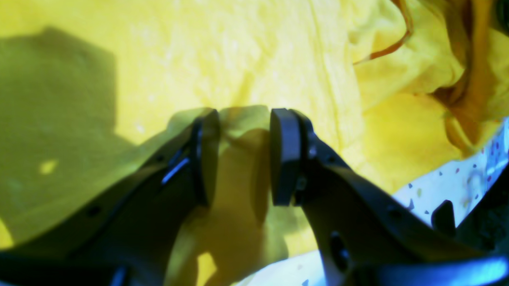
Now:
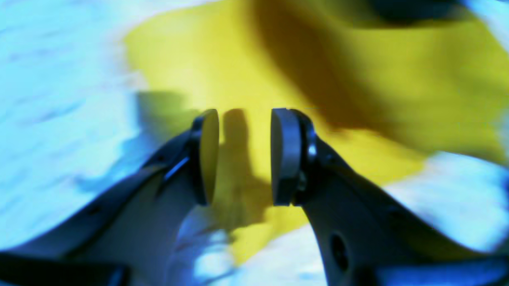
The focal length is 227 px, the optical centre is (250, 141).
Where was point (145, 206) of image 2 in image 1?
on the gripper
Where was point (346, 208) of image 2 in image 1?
on the gripper
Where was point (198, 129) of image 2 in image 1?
on the gripper
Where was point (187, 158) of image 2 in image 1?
on the gripper
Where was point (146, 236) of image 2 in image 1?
on the gripper
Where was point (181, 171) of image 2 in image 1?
on the gripper
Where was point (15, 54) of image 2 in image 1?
out of view
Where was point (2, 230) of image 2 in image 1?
out of view
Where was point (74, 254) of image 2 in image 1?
on the gripper
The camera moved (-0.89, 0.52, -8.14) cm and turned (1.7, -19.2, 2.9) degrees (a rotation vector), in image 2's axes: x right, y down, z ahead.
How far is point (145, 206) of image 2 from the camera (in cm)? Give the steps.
In image 1: it moves with the camera, so can't triangulate
Depth by eye ~ 6.9 cm
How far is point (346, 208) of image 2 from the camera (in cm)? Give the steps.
In image 1: it moves with the camera, so can't triangulate
Depth by eye ~ 7.0 cm
